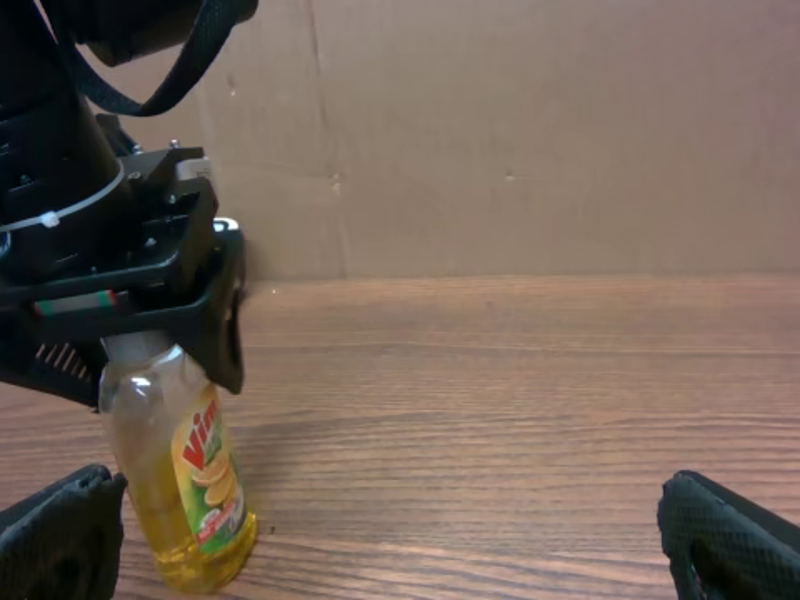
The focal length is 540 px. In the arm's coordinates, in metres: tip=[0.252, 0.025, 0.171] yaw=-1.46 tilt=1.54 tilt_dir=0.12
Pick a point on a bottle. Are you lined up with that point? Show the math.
Bottle: at (162, 419)
Spot straight below the gripper: below the image
Gap right in the image ≈ -0.118 m
Gap up in the image ≈ 0.125 m
Image right, in the arm's axes = (cos(yaw), sin(yaw)) = (cos(-1.46), sin(-1.46)) = (0.111, -0.994)
Image up, in the arm's axes = (-sin(yaw), cos(yaw)) = (0.994, 0.111)
Move = gap right × image right + gap up × image up = -0.118 × (0.111, -0.994) + 0.125 × (0.994, 0.111) = (0.111, 0.131) m
Target = tip + move = (0.252, 0.025) + (0.111, 0.131) = (0.363, 0.156) m
Distance to move = √(0.111² + 0.131²) = 0.172 m
Lined up (within 0.02 m)? 0.172 ≥ 0.02, so no
